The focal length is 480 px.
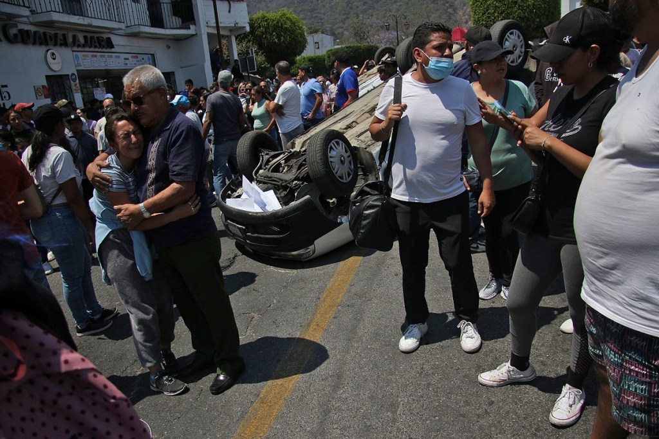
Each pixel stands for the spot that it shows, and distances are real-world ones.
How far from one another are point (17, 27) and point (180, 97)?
10.1 m

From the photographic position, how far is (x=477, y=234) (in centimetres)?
479

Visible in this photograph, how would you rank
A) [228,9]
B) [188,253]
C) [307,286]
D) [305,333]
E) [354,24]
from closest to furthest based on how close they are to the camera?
[188,253]
[305,333]
[307,286]
[228,9]
[354,24]

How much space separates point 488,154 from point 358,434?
6.06ft

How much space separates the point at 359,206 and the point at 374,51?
160 ft

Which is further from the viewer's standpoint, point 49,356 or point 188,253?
point 188,253

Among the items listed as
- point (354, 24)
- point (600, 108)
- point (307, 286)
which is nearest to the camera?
point (600, 108)

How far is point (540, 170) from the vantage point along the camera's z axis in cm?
246

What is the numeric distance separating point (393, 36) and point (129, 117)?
6992 cm

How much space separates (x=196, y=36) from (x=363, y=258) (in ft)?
69.9

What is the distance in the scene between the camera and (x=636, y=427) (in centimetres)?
172

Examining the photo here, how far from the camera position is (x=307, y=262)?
495cm

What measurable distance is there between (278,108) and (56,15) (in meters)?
11.3

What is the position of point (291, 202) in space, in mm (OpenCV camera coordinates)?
(-385, -168, 4797)

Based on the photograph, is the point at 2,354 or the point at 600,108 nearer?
the point at 2,354

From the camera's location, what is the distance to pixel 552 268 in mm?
2420

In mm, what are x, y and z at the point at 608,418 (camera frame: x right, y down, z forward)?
(1120, 801, 1918)

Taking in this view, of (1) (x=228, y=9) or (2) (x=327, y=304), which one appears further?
(1) (x=228, y=9)

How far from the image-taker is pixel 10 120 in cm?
654

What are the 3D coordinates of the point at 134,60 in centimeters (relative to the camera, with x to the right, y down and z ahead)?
(-821, -673, 2014)

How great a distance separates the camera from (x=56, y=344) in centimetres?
125

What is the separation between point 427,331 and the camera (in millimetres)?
3371

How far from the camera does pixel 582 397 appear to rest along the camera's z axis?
8.11 feet
